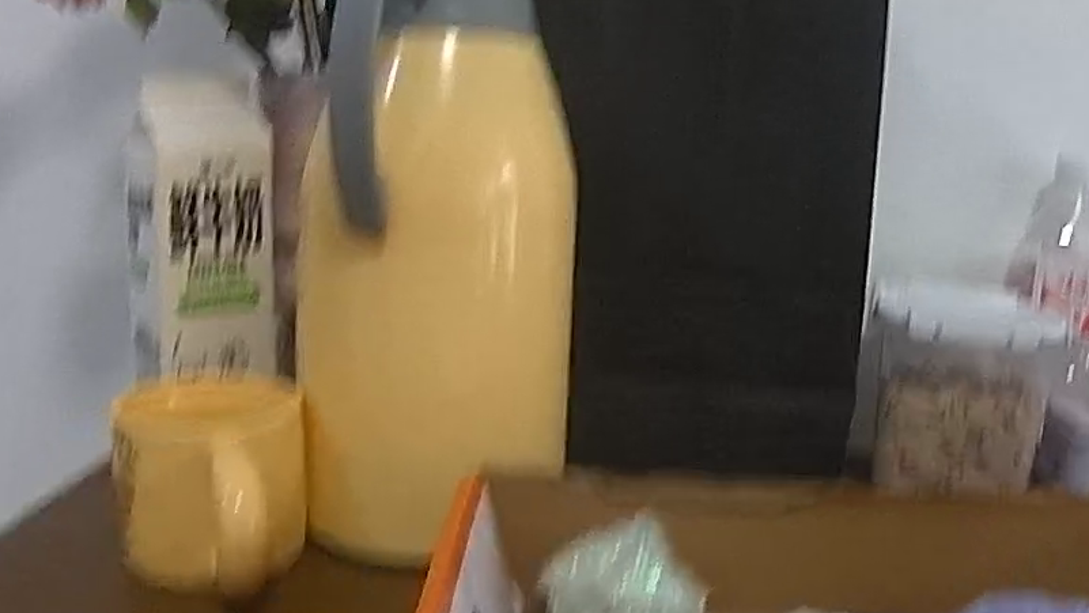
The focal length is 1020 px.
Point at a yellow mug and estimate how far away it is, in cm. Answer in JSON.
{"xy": [210, 487], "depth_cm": 41.0}
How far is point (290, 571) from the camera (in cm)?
45.8
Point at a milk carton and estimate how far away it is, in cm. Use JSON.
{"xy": [203, 235], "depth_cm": 51.7}
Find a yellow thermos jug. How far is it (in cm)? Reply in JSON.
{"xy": [441, 290], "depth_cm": 44.8}
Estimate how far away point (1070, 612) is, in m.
0.349
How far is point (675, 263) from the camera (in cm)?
59.2
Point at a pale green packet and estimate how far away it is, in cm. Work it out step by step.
Position in the image: (624, 575)
Edges: (537, 586), (685, 566)
Apparent size = √((685 − 537)² + (586 − 566)²) = 149 px
Actual size ≈ 5.6 cm
Distance from the camera = focal length × actual size / apparent size = 1020 × 5.6 / 149 = 38.3 cm
